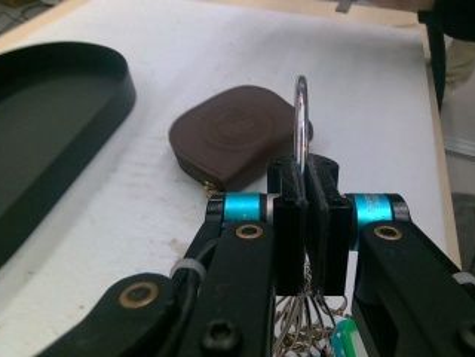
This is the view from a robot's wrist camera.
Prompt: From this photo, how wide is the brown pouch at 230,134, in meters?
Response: 0.106 m

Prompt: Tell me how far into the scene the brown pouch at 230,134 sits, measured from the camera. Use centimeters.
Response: 25.7 cm

